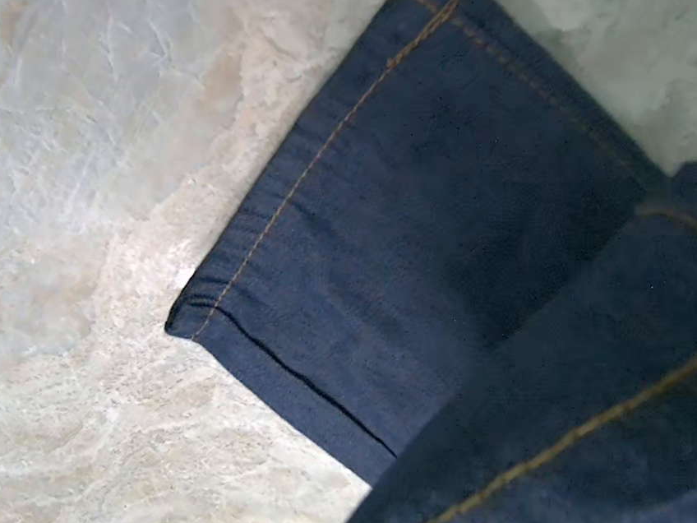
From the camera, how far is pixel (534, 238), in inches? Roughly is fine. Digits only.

8

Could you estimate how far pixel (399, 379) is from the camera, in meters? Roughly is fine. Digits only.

0.23

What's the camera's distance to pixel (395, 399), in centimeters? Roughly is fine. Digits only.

23

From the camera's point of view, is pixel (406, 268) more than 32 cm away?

No.

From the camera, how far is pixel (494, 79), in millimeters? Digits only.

186

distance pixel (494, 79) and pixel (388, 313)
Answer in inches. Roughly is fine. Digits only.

3

